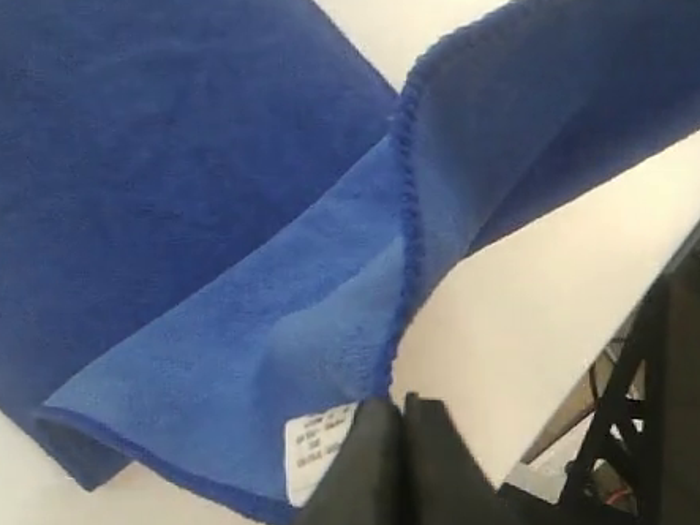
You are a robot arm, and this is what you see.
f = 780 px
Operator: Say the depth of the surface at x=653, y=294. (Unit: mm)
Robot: 550 mm
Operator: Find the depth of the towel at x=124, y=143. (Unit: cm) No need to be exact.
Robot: 43 cm
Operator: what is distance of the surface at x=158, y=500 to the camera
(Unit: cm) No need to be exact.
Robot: 40 cm
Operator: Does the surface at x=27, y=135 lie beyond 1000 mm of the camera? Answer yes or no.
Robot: No
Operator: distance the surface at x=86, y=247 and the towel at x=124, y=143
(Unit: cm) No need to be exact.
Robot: 6 cm
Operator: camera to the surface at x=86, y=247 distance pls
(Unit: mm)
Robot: 411 mm
